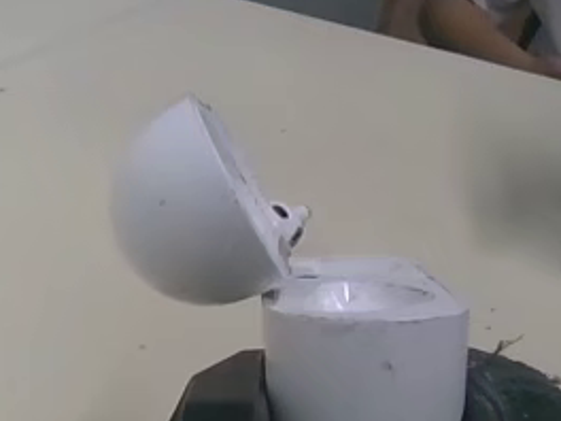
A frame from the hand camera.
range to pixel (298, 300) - 0.079 m
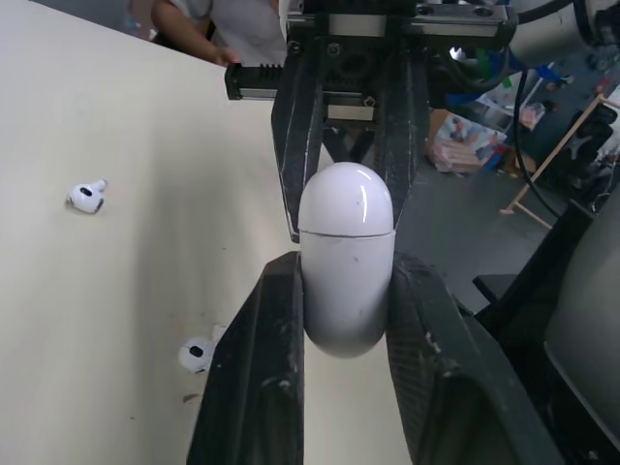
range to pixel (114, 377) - 0.165 m
